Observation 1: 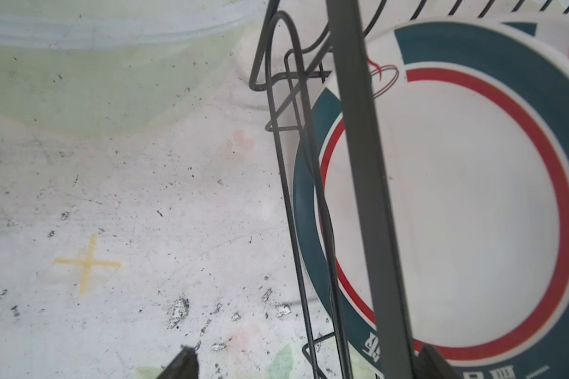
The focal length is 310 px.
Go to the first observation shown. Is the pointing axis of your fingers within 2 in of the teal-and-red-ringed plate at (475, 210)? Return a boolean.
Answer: False
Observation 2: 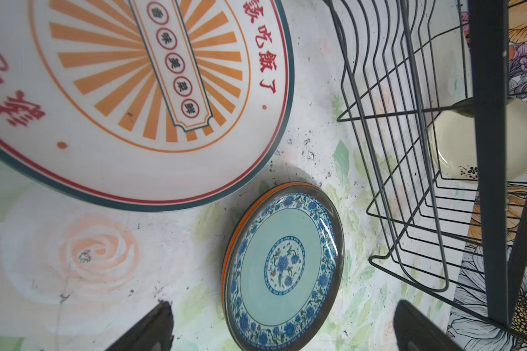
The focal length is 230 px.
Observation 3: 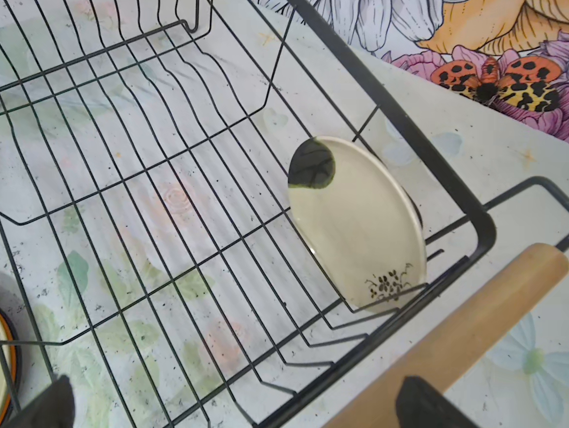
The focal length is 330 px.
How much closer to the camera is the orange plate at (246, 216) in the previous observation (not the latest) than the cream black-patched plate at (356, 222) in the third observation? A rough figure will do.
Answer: 4 in.
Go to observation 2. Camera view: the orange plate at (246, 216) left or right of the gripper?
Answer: Left.
